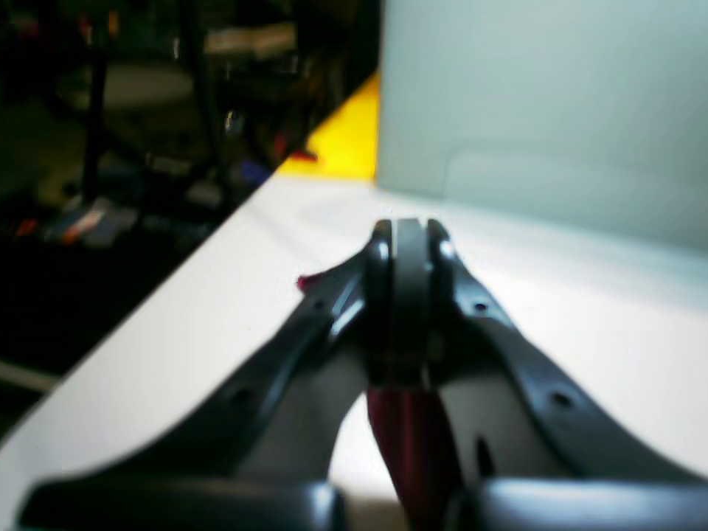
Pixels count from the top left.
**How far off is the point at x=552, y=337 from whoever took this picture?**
About 37.9cm from the camera.

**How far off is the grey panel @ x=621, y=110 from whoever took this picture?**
About 41.0cm from the camera.

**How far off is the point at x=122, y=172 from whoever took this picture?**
About 139.8cm from the camera.

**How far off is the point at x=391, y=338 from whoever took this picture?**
About 10.4cm from the camera.

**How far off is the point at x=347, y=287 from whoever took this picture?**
About 9.5cm from the camera.

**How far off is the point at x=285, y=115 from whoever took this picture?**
About 74.8cm from the camera.

